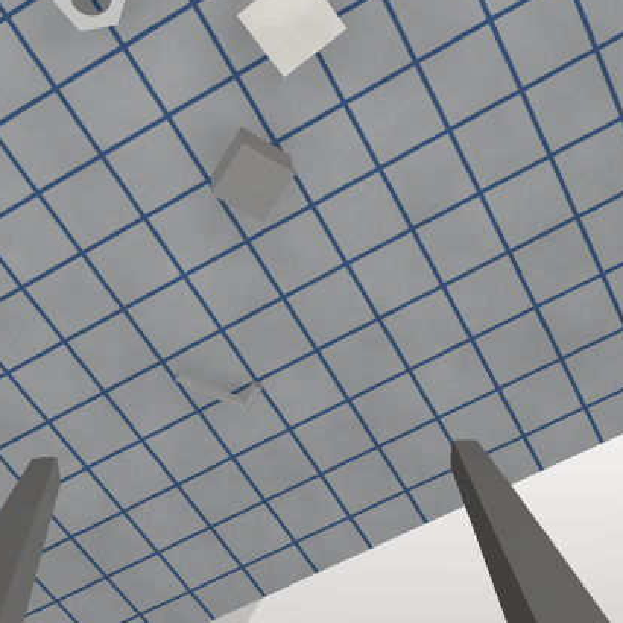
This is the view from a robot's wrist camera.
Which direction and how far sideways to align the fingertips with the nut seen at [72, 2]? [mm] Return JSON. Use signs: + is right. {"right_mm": -80}
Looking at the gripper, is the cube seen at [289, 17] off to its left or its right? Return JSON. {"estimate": "right"}
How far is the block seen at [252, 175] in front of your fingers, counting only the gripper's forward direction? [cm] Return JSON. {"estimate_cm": 27.7}
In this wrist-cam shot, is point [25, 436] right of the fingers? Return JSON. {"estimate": false}
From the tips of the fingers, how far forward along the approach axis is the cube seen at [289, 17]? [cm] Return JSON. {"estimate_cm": 27.1}
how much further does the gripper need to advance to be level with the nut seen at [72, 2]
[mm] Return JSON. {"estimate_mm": 289}
